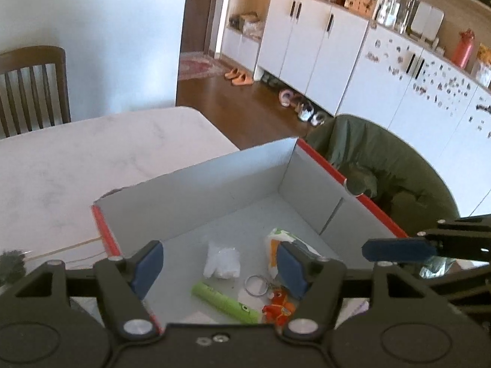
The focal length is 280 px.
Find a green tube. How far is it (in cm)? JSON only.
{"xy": [224, 303], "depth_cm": 28.5}
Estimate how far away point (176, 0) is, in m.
1.027
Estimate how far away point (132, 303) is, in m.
0.070
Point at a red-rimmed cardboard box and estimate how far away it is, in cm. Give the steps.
Pixel: (228, 200)
Edges: (229, 154), (263, 275)
Span in the image = sqrt((263 - 229)**2 + (275 - 154)**2) = 126 px
True span ~ 15.6 cm
Distance from the camera = focal length * true span / span in the image = 280 * 15.6 / 126 = 34.7 cm
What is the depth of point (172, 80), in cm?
131.4
